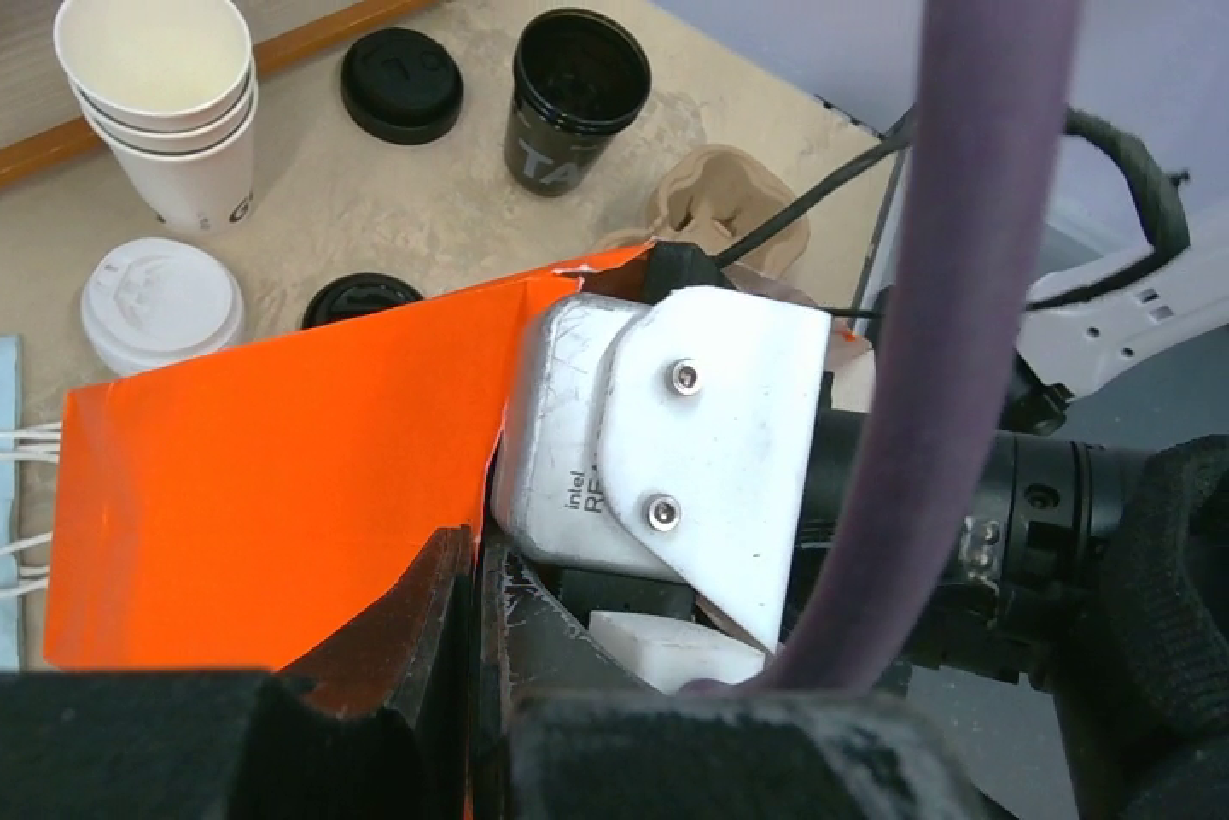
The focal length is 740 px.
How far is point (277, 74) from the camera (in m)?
0.53
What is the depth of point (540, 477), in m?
0.11
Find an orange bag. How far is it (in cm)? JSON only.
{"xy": [273, 462], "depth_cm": 19.4}
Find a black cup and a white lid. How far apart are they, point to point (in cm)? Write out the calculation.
Black cup: at (579, 64), depth: about 49.1 cm
White lid: at (163, 306), depth: about 43.0 cm
Difference in the image plane: about 30.4 cm
Depth difference = 49.1 - 43.0 = 6.1 cm
Distance = sqrt(difference in the image plane^2 + depth difference^2) = sqrt(30.4^2 + 6.1^2) = 31.0 cm
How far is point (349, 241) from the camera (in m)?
0.50
